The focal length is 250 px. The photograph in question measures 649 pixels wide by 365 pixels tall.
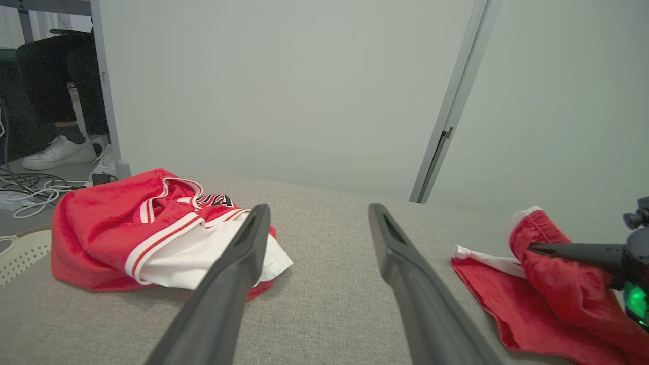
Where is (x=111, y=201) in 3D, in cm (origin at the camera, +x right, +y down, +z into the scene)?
(-27.0, 0.9, 30.8)

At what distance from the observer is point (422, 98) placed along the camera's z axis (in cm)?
70.3

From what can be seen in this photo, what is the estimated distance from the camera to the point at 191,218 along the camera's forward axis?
0.24 metres

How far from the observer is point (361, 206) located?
46.4 cm

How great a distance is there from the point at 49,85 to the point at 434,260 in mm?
1724

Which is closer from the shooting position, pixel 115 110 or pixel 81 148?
pixel 115 110

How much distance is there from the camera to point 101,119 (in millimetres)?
1044

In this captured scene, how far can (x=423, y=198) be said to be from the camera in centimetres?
84.2

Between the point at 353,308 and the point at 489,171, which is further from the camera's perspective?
the point at 489,171

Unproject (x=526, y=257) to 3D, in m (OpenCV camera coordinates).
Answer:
(0.226, 0.071, 0.270)

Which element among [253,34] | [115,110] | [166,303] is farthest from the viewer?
[115,110]

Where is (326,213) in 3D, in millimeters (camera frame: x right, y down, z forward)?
(4, 32, 412)

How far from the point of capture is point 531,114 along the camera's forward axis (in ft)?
2.34

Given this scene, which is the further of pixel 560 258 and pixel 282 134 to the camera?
pixel 282 134

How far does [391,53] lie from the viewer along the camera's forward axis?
2.152 feet

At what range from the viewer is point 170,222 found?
23.3 centimetres

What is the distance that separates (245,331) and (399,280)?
7.54 inches

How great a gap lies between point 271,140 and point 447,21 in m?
0.57

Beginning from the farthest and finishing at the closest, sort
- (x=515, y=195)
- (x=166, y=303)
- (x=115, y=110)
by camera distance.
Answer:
(x=515, y=195)
(x=115, y=110)
(x=166, y=303)

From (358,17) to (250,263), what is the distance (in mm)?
727

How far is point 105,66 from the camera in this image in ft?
2.17

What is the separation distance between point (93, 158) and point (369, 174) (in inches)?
62.93

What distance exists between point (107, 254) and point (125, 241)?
1.8cm
